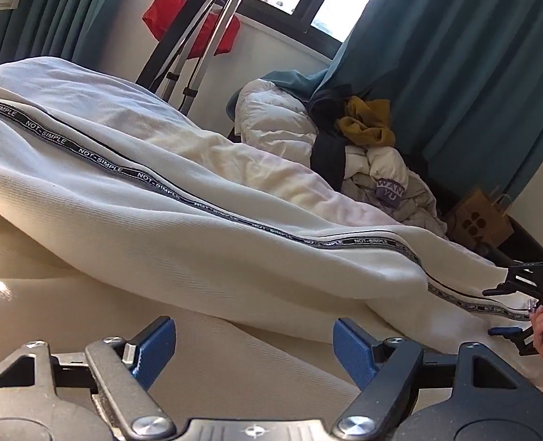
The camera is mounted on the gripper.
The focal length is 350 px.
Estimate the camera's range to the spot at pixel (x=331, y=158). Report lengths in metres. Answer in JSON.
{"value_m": 1.089}
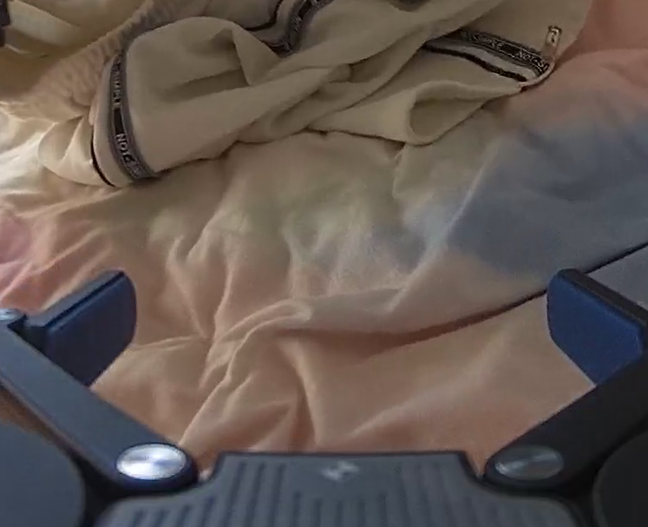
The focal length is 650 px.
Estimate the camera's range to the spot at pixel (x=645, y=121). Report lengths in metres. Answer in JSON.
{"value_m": 0.295}
